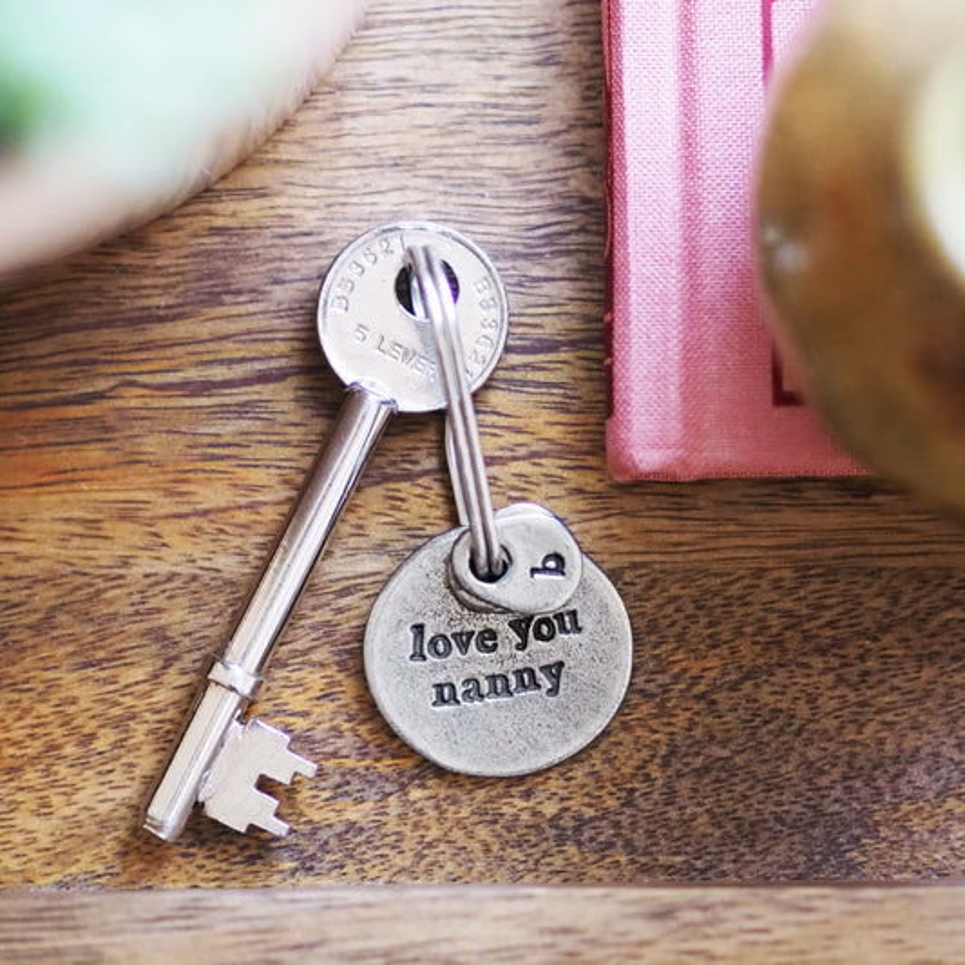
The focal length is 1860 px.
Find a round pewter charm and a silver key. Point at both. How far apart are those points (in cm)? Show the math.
Round pewter charm: at (495, 668), depth ≈ 21.0 cm
Silver key: at (379, 391), depth ≈ 20.6 cm
Gap across the image ≈ 3.4 cm
Depth gap = 21.0 - 20.6 = 0.4 cm
Total distance = √(gap across the image² + depth gap²) = √(3.4² + 0.4²) = 3.4 cm
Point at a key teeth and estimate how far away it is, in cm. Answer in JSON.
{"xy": [245, 775], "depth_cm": 20.5}
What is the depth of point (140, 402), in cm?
21.0
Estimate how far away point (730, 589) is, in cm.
21.0
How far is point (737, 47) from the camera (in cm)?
20.5
